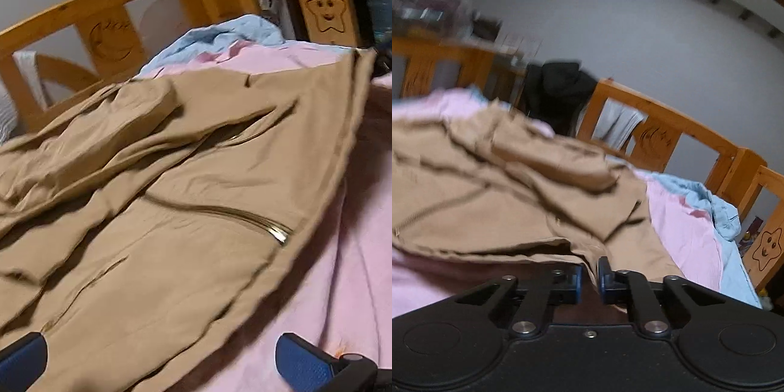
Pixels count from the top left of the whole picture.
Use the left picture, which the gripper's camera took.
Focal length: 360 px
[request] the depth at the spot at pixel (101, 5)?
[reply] approximately 0.683 m
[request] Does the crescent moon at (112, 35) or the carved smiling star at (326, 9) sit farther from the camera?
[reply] the crescent moon
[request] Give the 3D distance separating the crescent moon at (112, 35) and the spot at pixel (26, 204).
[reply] approximately 0.516 m
